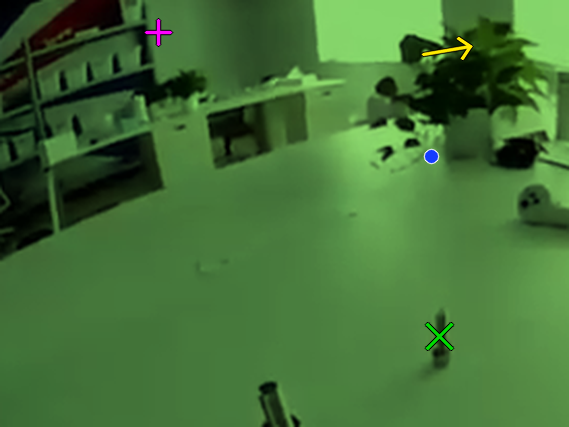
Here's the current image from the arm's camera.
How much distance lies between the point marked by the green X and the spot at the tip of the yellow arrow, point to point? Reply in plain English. Just about 33.8 in.
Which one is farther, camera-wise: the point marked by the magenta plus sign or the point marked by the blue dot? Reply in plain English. the point marked by the magenta plus sign
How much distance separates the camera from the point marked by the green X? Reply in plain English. Its depth is about 15.5 in.
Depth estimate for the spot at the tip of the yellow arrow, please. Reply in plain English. Around 38.6 in.
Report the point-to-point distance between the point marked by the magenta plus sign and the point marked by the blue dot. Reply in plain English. approx 215.1 in
